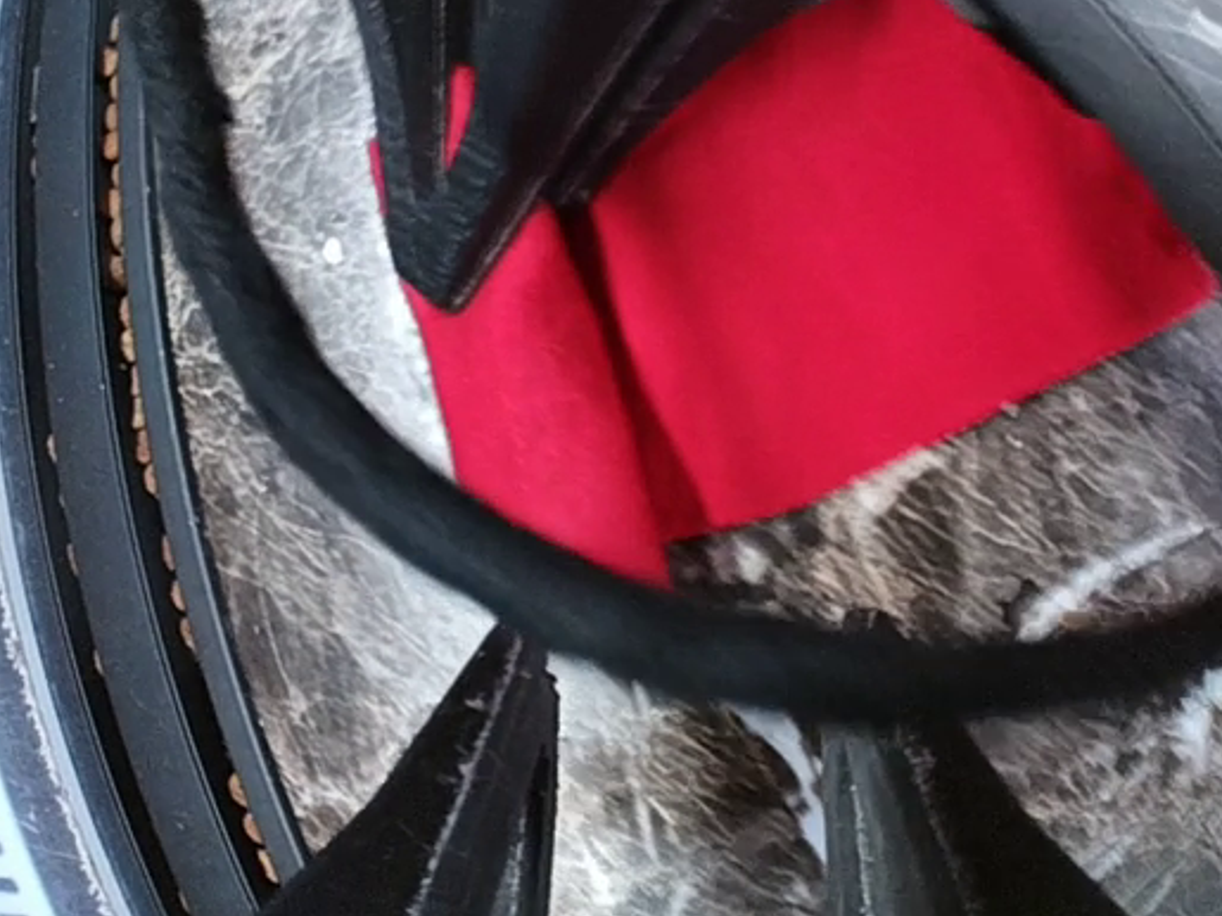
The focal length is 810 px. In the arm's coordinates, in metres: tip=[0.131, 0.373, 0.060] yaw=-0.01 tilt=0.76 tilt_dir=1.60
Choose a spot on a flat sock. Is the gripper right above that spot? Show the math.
Flat sock: pixel (898, 250)
Going straight down, the gripper lands at: (705, 596)
Offset right in the image ≈ 0.031 m
Offset up in the image ≈ 0.056 m
Image right, in the arm's axes = (cos(yaw), sin(yaw)) = (cos(-0.01), sin(-0.01)) = (1.000, -0.010)
Image up, in the arm's axes = (-sin(yaw), cos(yaw)) = (0.010, 1.000)
Move = offset right * image right + offset up * image up = 0.031 * (1.000, -0.010) + 0.056 * (0.010, 1.000) = (0.032, 0.056) m
Target = tip + move = (0.131, 0.373) + (0.032, 0.056) = (0.163, 0.429) m
Distance to move = sqrt(0.032^2 + 0.056^2) = 0.064 m
Lined up (within 0.02 m)? 0.064 >= 0.02, so no
